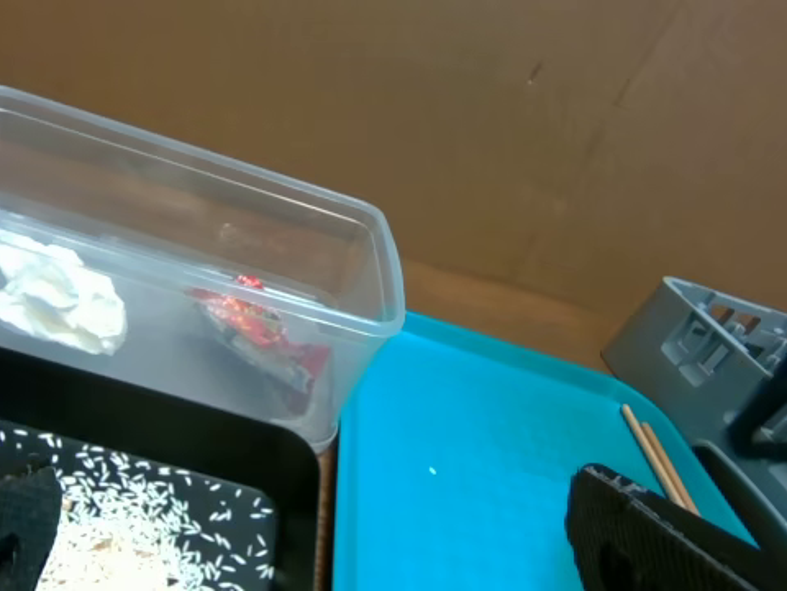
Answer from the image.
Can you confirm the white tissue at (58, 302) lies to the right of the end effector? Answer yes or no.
no
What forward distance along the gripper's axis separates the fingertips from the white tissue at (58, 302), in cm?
about 17.4 cm
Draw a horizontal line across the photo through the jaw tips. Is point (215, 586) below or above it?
below
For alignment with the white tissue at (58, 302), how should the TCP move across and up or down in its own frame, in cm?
left by 13.3 cm / down by 5.1 cm
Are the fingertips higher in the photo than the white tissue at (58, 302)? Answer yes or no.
no
